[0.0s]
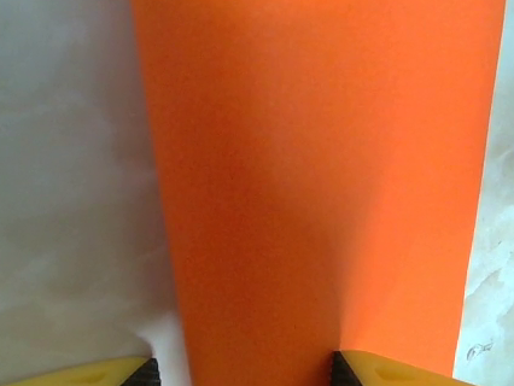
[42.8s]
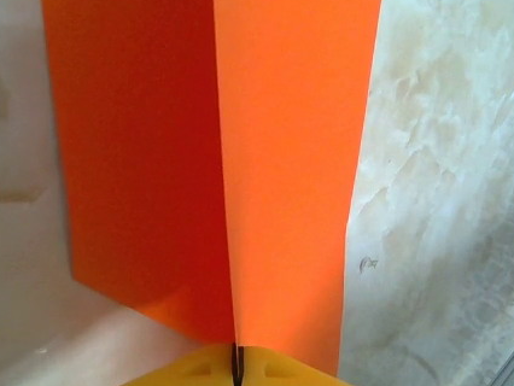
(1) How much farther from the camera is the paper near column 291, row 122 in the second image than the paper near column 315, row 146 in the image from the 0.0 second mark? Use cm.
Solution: 3.0cm.
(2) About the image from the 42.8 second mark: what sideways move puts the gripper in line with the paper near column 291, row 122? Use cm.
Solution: 1.3cm to the right.
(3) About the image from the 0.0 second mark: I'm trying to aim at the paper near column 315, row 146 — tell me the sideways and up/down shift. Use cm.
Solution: 1.4cm to the right; 4.2cm up.
